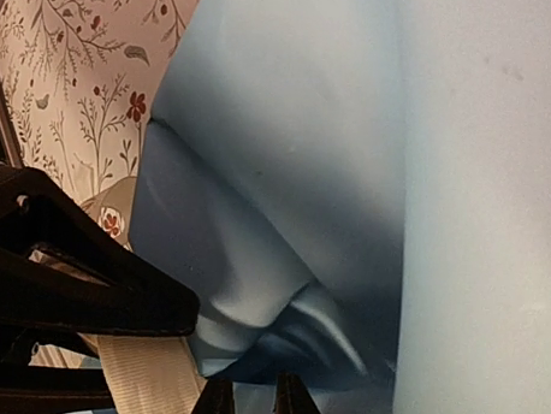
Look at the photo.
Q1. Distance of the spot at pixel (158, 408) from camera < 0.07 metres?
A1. no

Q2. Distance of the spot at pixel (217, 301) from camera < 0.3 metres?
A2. yes

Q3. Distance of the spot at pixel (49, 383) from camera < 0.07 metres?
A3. no

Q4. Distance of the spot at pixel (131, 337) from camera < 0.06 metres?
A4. no

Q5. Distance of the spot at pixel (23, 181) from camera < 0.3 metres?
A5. yes

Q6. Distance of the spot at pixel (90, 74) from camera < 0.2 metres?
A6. no

